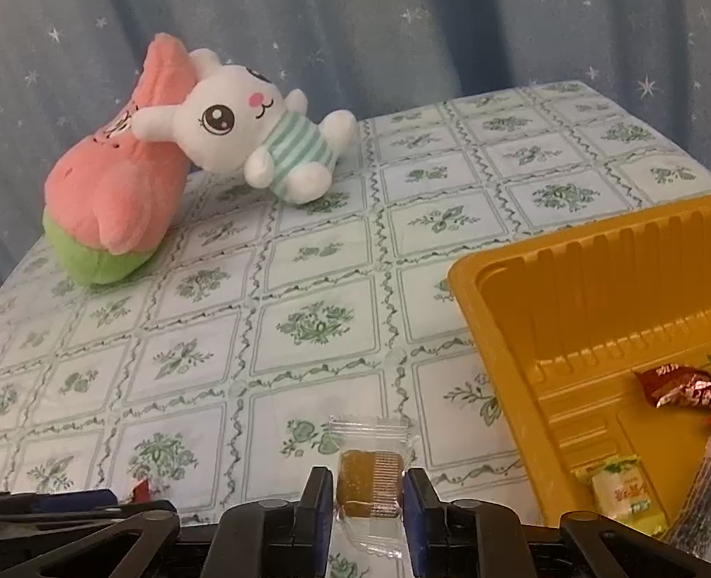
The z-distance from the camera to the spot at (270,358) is thirty-four centimetres.
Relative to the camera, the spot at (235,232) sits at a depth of fifty centimetres.
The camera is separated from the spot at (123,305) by forty-five centimetres.
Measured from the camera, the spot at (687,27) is fifty-five centimetres away.
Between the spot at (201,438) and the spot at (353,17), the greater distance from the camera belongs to the spot at (353,17).
